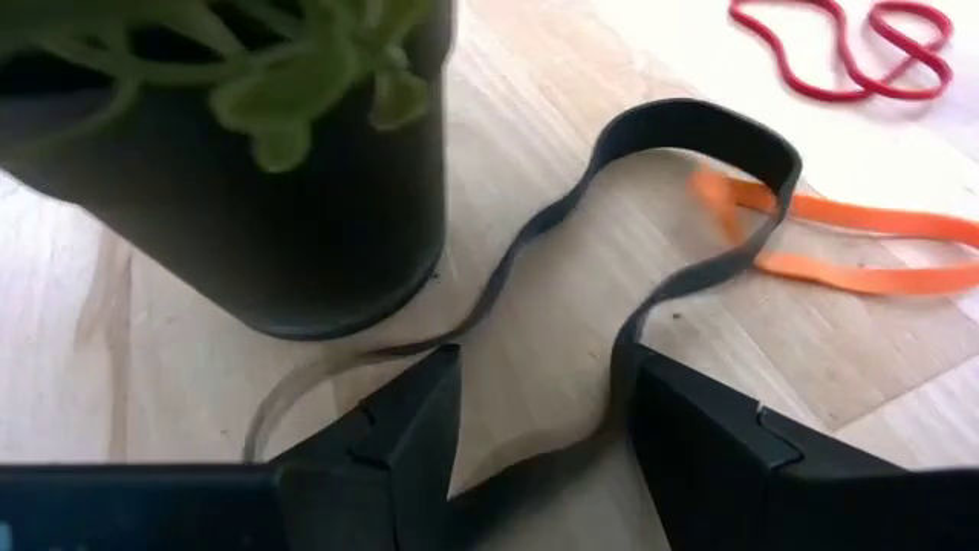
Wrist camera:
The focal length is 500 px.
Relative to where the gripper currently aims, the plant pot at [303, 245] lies 0.04 m left and 0.03 m up.
